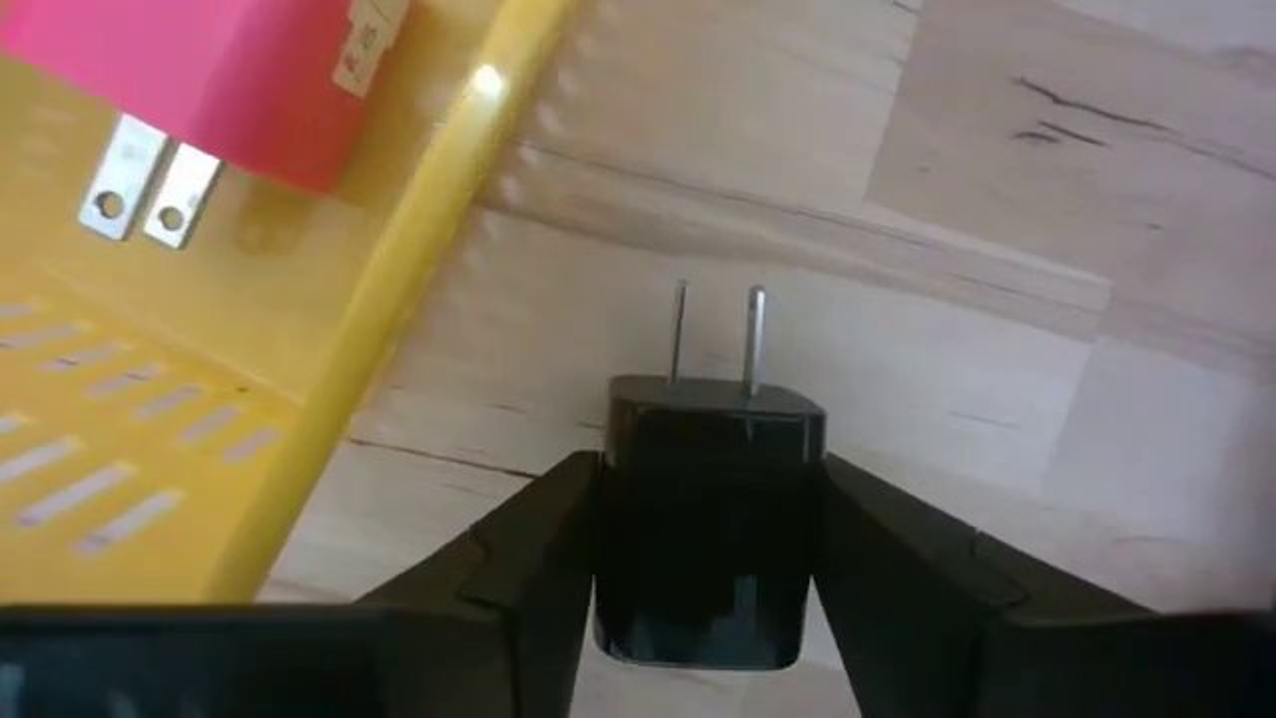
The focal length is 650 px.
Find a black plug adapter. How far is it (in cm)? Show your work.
Position in the image: (708, 501)
Edges: (604, 467), (821, 485)
Size in the image = √((821 − 604)² + (485 − 467)²) = 218 px
Real size ≈ 3.2 cm
Distance = focal length × real size ÷ size in the image = 650 × 3.2 ÷ 218 = 9.5 cm
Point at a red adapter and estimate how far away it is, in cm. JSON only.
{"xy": [262, 60], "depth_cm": 7.9}
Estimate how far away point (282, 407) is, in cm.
11.1
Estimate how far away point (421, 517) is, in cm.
12.2
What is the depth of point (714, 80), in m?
0.12
